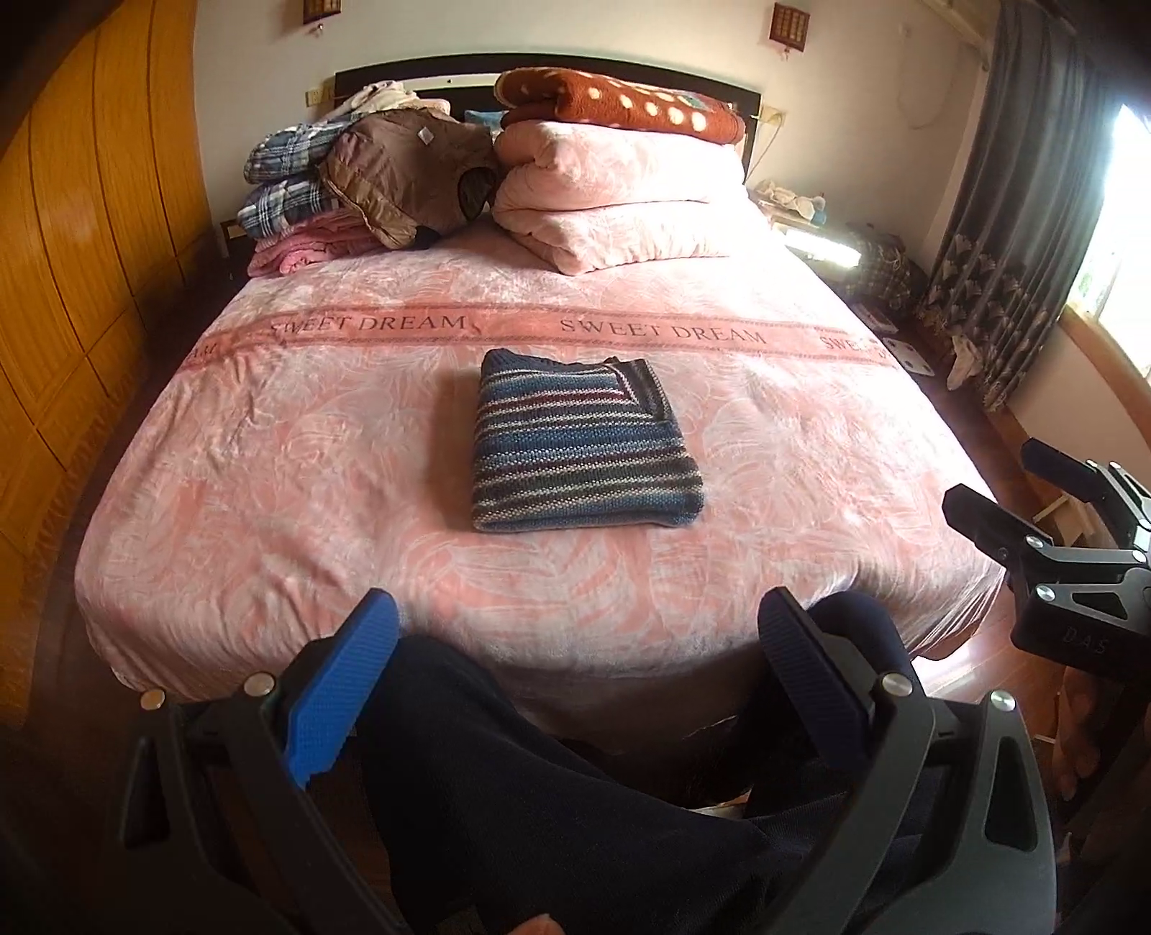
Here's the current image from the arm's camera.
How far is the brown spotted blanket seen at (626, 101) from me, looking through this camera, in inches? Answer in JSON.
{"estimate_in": 26.7}

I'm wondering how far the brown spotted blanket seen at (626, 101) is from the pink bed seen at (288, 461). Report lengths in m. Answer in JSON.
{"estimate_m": 0.917}

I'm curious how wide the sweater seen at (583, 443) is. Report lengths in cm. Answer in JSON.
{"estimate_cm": 24.5}

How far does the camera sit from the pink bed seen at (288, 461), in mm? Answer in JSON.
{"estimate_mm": 495}

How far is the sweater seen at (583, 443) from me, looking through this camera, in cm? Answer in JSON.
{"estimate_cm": 50.2}

